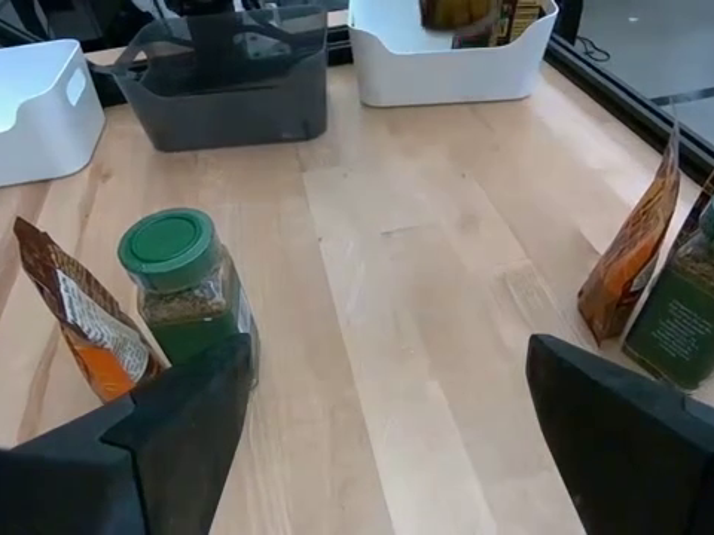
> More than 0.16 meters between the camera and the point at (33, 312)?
yes
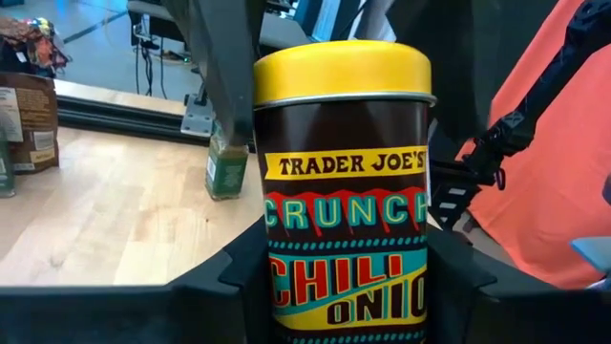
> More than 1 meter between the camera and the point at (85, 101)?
no
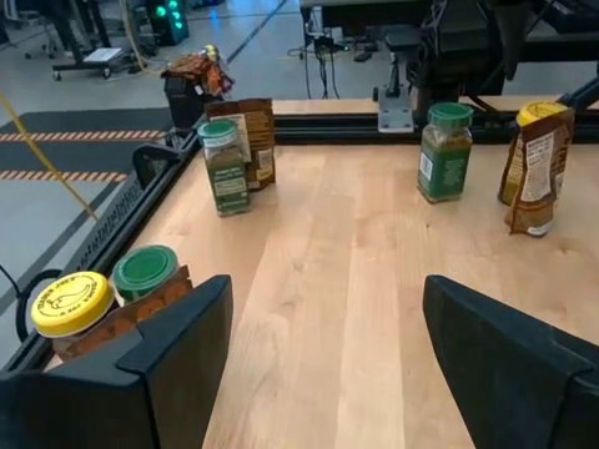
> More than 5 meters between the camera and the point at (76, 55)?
no
